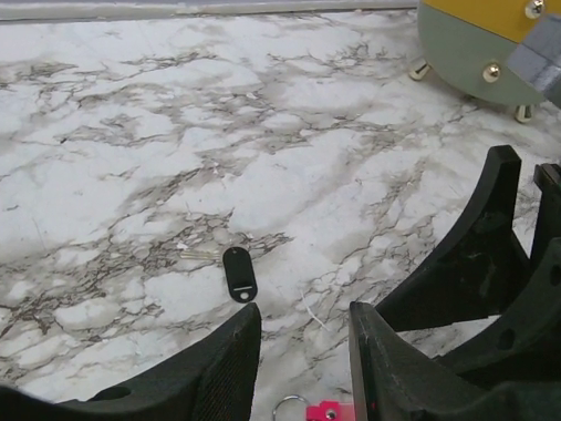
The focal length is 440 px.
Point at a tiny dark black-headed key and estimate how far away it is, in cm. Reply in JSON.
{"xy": [237, 258], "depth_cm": 34.6}
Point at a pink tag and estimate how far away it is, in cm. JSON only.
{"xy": [335, 416], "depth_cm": 30.0}
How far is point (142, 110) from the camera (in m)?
0.41
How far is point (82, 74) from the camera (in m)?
0.42
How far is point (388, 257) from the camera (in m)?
0.39
